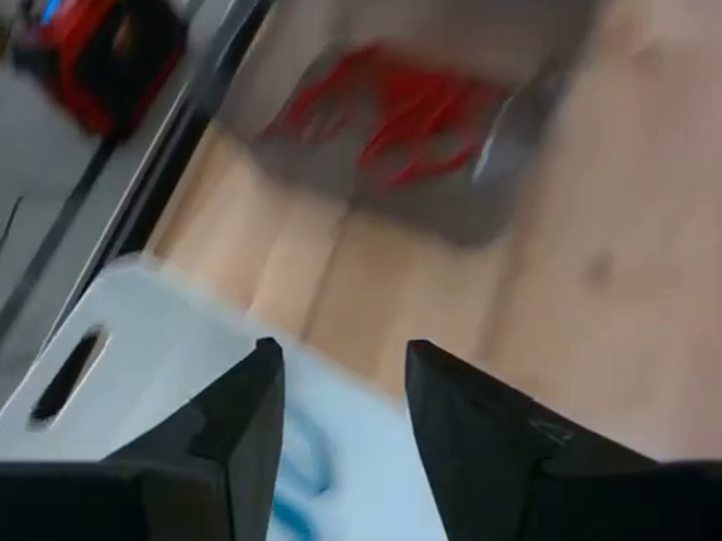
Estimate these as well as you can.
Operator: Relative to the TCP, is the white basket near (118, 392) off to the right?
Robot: no
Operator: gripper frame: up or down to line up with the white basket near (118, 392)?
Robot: down
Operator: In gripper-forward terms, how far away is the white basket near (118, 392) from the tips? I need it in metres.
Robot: 0.138 m
